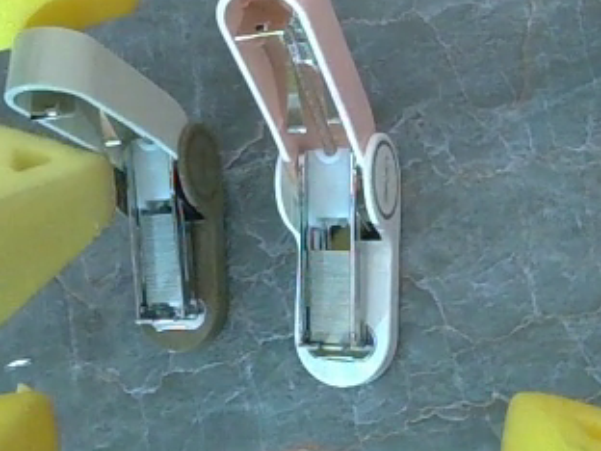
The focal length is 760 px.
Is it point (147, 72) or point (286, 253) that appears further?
point (147, 72)

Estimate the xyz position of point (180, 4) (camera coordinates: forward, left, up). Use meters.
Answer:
(0.255, 0.042, 0.077)

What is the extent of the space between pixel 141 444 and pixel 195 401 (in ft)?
0.074

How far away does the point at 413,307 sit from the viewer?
0.206m

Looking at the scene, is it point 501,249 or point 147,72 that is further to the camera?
point 147,72

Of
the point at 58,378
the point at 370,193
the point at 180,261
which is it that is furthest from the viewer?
the point at 58,378

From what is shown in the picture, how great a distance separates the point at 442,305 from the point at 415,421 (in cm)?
3.0

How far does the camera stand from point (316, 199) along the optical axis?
0.201m

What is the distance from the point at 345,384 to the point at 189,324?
5.2 cm

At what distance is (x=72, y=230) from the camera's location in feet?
0.395

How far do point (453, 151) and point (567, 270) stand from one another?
0.141ft

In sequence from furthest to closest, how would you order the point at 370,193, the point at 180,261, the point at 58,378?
the point at 58,378
the point at 180,261
the point at 370,193

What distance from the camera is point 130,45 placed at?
261mm

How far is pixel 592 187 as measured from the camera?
0.192 meters

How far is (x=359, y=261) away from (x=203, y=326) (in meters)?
0.055

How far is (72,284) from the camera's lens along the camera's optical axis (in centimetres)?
25.5

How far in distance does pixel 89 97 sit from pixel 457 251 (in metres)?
0.106

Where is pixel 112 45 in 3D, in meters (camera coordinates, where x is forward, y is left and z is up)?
(0.265, 0.068, 0.065)

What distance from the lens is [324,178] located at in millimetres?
200

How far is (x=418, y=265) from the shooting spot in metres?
0.207

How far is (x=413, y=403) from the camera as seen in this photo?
20.2 cm

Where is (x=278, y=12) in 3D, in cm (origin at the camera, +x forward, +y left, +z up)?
(16.2, 0.5, 4.7)

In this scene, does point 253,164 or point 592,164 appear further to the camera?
point 253,164
